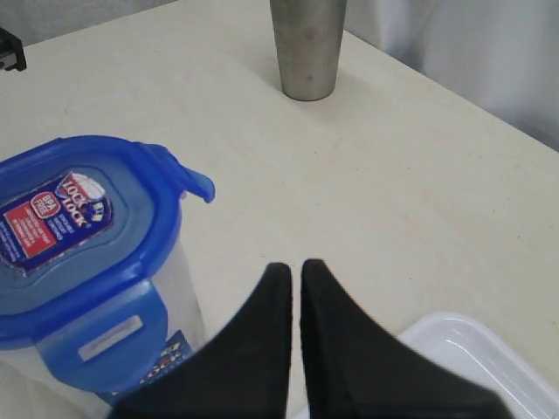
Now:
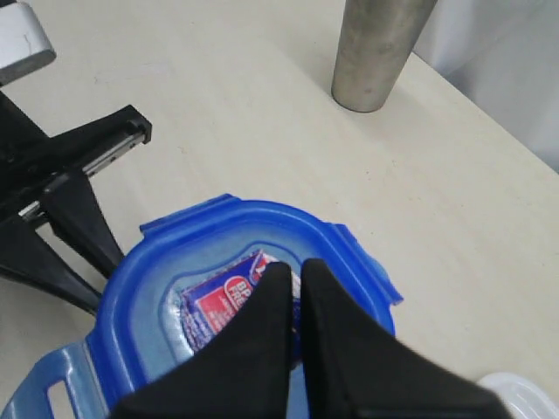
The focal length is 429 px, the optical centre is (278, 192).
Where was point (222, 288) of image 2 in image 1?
[28, 202]
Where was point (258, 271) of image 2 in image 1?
[64, 185]
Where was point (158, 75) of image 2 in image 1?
[120, 99]
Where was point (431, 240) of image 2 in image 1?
[376, 203]
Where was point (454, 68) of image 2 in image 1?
[404, 48]
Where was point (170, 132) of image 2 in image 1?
hidden
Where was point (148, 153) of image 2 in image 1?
hidden
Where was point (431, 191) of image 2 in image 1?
[377, 160]
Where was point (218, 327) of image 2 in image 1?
[15, 229]
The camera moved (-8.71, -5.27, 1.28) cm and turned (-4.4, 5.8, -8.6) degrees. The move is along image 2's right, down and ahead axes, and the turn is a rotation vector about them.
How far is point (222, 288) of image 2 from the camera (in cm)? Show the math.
Same point in image 1: (28, 202)
Lens distortion: small
Without the rotation = (28, 202) rotated by (4.4, -5.8, 8.6) degrees = (-31, 125)
Parallax in x = -31 - 222 = -253 px
Pixels from centre = -31 - 278 = -309 px
Depth = (focal length * move right - pixels from centre * move ahead) / parallax = (429 * (-8.71) - (-309) * 1.28) / (-253) = (-3736.59 - (-395.52)) / (-253) = -3341.07 / (-253) = 13.2 cm
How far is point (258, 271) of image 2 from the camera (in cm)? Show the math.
Same point in image 1: (64, 185)
Lens distortion: small
Without the rotation = (64, 185) rotated by (4.4, -5.8, 8.6) degrees = (11, 113)
Parallax in x = 11 - 258 = -247 px
Pixels from centre = 11 - 278 = -267 px
Depth = (focal length * move right - pixels from centre * move ahead) / parallax = (429 * (-8.71) - (-267) * 1.28) / (-247) = (-3736.59 - (-341.76)) / (-247) = -3394.83 / (-247) = 13.7 cm
